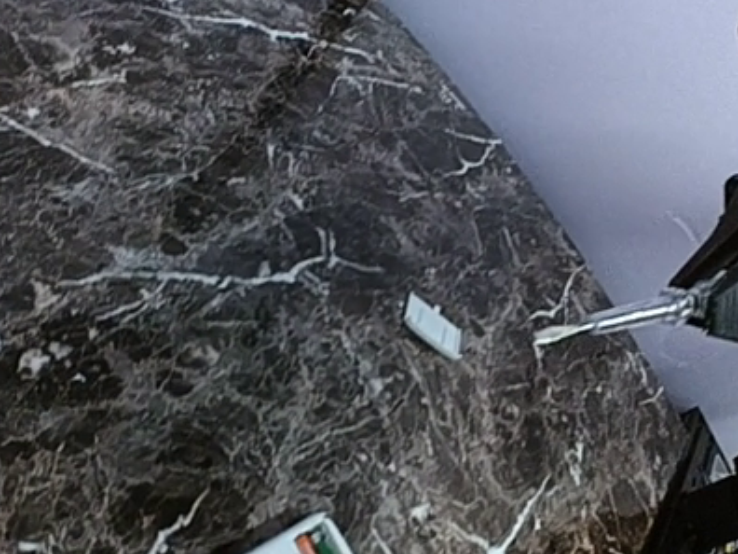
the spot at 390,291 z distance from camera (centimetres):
44
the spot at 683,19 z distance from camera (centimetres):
65
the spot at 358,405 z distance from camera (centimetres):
36
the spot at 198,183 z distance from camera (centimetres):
38
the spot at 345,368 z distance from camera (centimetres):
37
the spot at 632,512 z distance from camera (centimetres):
51
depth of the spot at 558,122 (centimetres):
77
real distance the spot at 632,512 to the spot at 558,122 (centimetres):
47
